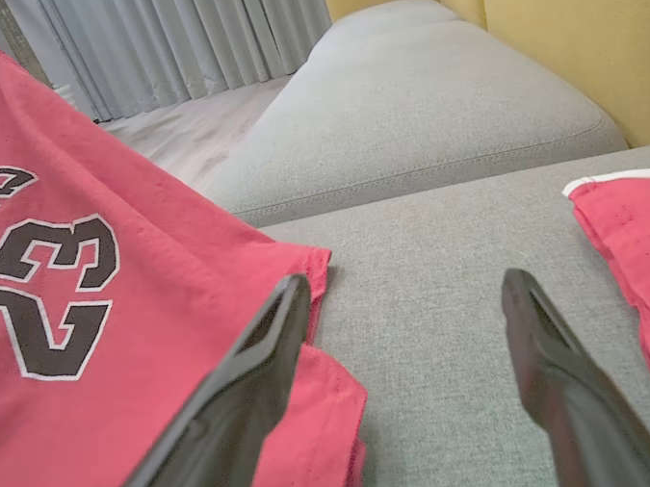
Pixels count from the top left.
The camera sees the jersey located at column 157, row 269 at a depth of 27.2 cm.
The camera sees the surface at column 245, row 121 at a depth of 265.2 cm.
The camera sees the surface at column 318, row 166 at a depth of 60.1 cm.
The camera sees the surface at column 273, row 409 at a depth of 8.7 cm.
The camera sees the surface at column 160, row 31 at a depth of 358.4 cm.
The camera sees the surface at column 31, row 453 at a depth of 22.0 cm.
